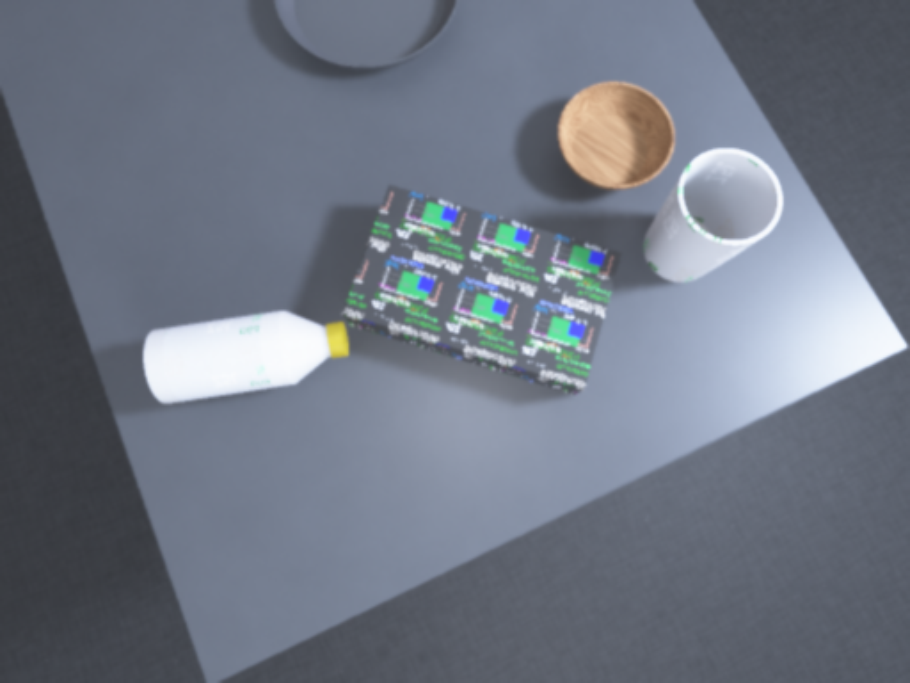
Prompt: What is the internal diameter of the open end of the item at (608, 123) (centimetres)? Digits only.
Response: 10.3

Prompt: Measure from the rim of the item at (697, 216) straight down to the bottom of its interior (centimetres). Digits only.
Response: 10.9

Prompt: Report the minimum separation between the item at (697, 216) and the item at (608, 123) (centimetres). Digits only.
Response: 2.8

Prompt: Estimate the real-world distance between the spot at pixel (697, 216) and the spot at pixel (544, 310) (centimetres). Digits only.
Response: 18.3

